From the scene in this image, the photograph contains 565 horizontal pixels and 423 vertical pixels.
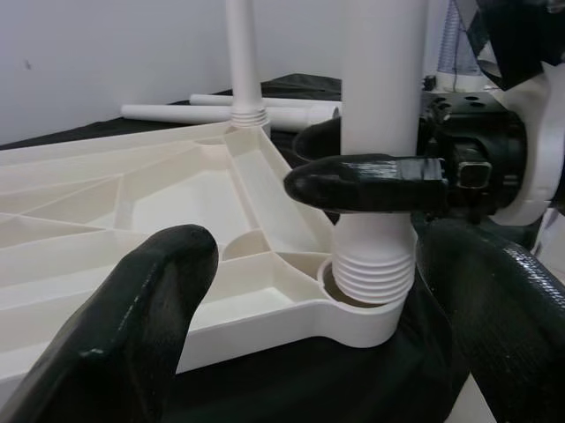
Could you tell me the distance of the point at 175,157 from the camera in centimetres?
38.6

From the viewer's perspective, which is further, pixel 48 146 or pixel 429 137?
pixel 48 146

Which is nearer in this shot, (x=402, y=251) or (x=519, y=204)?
(x=519, y=204)

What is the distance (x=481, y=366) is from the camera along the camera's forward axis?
0.07 m

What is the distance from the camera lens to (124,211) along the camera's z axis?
316 mm

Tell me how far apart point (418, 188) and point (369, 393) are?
4.92 inches

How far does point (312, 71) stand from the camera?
80.5 centimetres

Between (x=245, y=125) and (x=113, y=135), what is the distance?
0.19m

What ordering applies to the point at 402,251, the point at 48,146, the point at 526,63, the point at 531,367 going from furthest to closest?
the point at 48,146 → the point at 402,251 → the point at 526,63 → the point at 531,367

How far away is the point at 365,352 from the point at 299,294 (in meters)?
0.05

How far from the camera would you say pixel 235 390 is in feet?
0.64

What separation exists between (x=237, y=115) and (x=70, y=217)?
20.7 cm

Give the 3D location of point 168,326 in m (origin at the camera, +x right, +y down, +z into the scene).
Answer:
(-0.024, 0.023, 0.072)

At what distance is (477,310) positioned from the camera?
0.252 feet

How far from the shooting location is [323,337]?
0.22 m

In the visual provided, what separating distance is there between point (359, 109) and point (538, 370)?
11.3cm

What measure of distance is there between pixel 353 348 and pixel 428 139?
0.414 ft

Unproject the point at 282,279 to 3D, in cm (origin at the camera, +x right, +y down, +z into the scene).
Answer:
(-0.4, 4.3, 23.3)

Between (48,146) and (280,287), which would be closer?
(280,287)

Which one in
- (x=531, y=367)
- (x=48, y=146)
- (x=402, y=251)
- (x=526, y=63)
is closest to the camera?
(x=531, y=367)

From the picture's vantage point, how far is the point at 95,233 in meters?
0.28

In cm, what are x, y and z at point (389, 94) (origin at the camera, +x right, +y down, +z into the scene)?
(4.0, -4.7, 14.3)

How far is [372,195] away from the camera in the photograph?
0.457 ft
